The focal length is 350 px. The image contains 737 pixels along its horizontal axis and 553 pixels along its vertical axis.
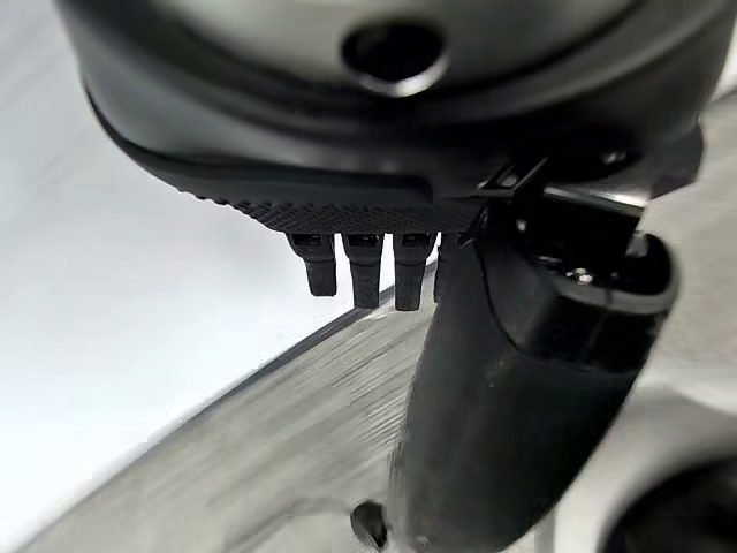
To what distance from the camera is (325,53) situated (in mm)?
37

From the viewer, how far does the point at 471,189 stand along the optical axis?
0.048m

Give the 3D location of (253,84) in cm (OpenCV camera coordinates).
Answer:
(-1.5, -2.3, 3.9)

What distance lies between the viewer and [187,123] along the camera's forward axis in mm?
45

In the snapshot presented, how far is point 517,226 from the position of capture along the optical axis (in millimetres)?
43

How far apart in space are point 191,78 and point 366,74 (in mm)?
20

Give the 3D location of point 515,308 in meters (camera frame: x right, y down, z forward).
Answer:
(0.016, 0.002, 0.043)

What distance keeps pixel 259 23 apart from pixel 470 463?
6.9 cm

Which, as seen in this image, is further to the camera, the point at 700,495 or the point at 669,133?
the point at 700,495

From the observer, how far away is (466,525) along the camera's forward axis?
0.210 feet

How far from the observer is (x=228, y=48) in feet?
0.121

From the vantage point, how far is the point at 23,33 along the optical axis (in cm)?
16.1

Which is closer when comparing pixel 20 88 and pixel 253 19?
pixel 253 19

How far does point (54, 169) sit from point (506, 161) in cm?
25.4

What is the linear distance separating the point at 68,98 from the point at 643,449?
365 mm

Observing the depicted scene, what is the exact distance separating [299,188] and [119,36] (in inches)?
0.97

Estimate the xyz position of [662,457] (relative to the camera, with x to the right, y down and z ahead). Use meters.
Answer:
(0.154, 0.093, 0.194)

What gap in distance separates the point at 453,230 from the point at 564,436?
36mm

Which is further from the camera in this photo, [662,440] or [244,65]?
[662,440]

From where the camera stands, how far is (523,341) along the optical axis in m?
0.043

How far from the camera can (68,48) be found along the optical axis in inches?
6.68
